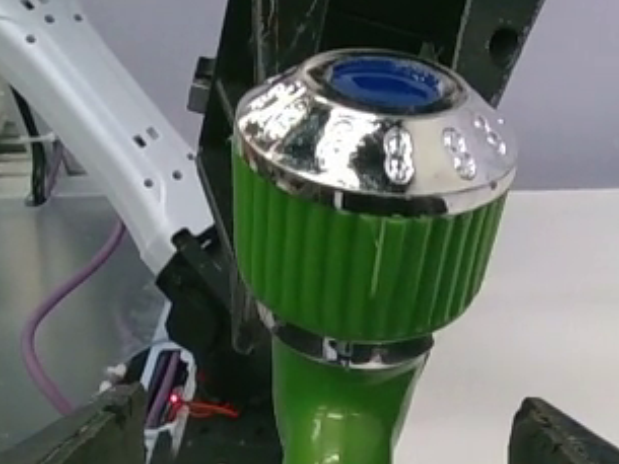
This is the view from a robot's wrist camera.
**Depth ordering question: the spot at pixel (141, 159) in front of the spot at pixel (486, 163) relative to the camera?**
No.

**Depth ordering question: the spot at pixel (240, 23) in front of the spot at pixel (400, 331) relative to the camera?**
No.

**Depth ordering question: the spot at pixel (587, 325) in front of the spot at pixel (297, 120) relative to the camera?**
No.

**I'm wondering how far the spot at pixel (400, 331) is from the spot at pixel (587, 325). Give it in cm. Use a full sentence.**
As the crow flies, the spot at pixel (587, 325) to the spot at pixel (400, 331) is 52.5 cm.

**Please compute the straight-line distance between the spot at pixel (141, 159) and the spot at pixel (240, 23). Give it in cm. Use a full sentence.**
Taking depth into account, the spot at pixel (141, 159) and the spot at pixel (240, 23) are 28.4 cm apart.

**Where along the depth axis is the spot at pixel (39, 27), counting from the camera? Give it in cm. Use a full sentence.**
Along the camera's viewing axis, the spot at pixel (39, 27) is 48.5 cm out.

